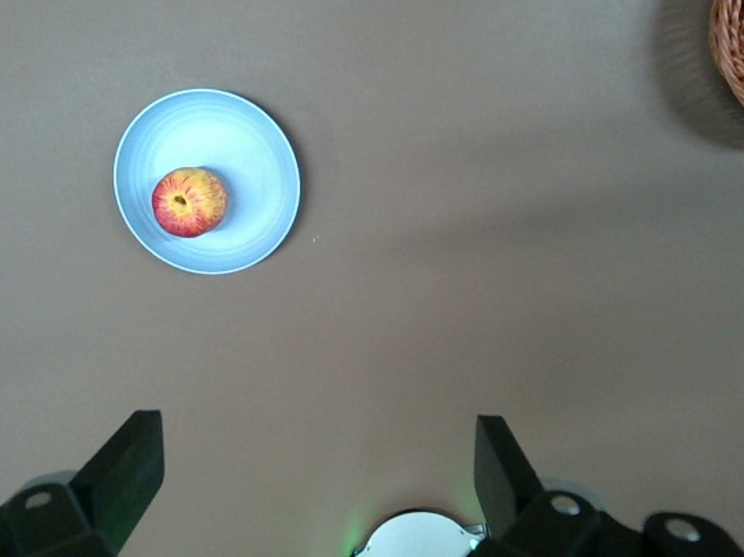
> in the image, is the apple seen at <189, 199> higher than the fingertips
yes
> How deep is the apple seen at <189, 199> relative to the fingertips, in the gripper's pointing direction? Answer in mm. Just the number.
372
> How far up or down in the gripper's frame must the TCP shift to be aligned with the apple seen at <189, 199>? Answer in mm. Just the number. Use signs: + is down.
-76
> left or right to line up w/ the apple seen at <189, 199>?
left
